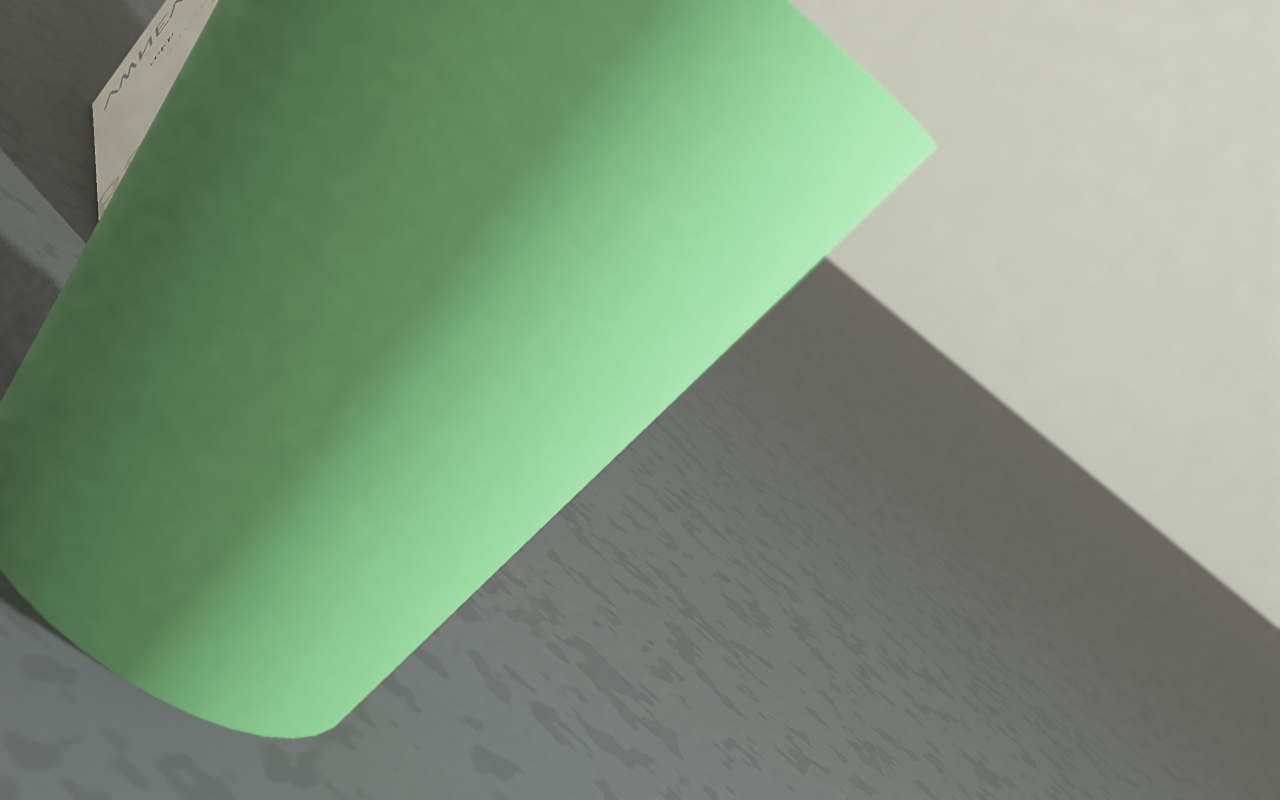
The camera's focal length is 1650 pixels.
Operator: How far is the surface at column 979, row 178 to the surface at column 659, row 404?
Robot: The 3D distance between the surface at column 979, row 178 and the surface at column 659, row 404 comes to 275.2 centimeters.
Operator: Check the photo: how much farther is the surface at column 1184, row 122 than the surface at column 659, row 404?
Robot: How much farther the surface at column 1184, row 122 is than the surface at column 659, row 404 from the camera: 258.6 centimeters.
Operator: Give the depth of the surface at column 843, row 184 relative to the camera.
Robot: The surface at column 843, row 184 is at a depth of 17.4 centimeters.
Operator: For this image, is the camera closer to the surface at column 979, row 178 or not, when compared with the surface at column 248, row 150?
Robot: no
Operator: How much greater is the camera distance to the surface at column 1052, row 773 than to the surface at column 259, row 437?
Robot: The surface at column 1052, row 773 is farther from the camera than the surface at column 259, row 437 by 31.0 centimeters.
